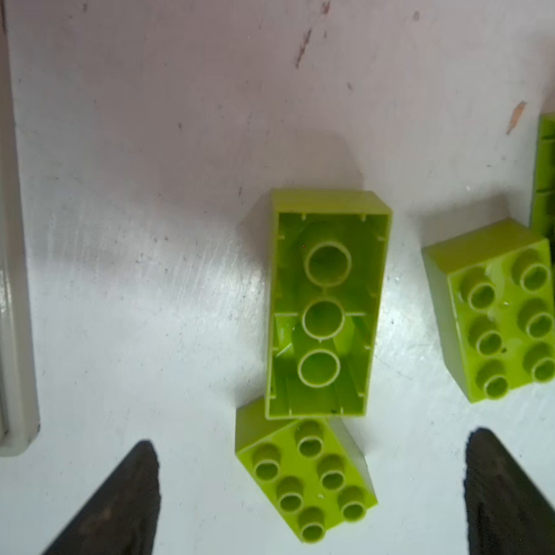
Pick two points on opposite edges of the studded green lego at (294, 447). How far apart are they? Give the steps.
True size ~ 5.1 cm
Edge pixels: (258, 399), (351, 522)
Size in the image = sqrt((351 - 258)**2 + (522 - 399)**2) = 154 px
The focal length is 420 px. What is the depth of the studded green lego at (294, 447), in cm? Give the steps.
Depth = focal length * true size / size in the image = 420 * 5.1 / 154 = 13.9 cm
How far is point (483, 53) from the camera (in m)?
0.124
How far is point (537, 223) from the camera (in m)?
0.140
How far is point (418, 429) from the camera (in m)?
0.167
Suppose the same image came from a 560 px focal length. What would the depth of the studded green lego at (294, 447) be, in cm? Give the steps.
Depth = focal length * true size / size in the image = 560 * 5.1 / 154 = 18.5 cm
